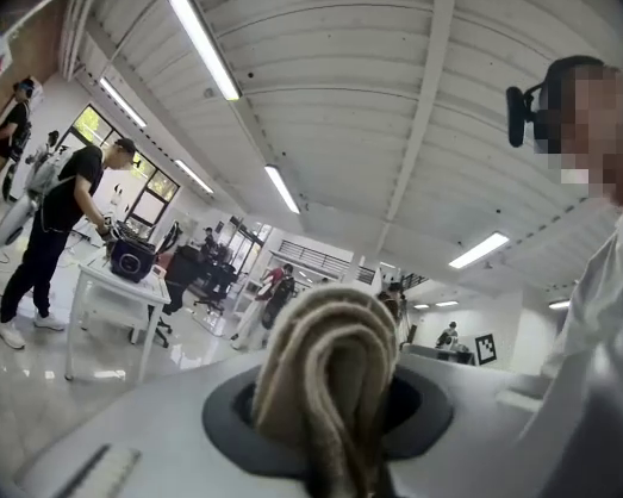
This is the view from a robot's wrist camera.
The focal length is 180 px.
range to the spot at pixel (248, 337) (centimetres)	246.9
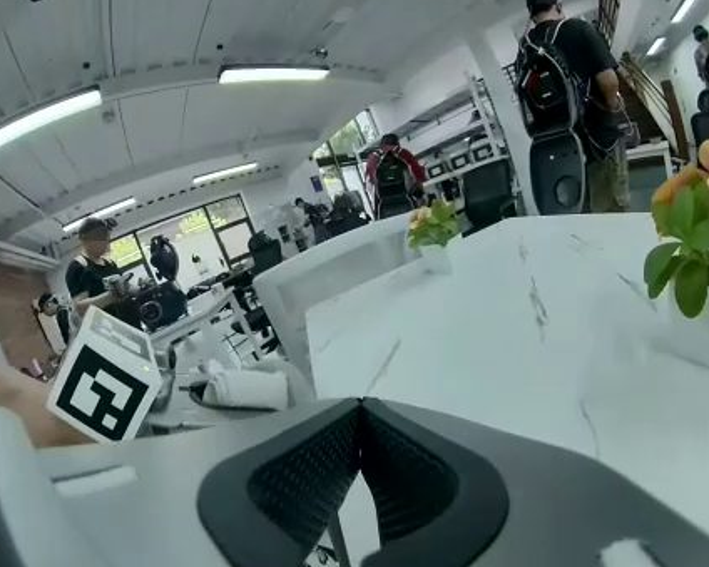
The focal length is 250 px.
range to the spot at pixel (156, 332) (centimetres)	118.7
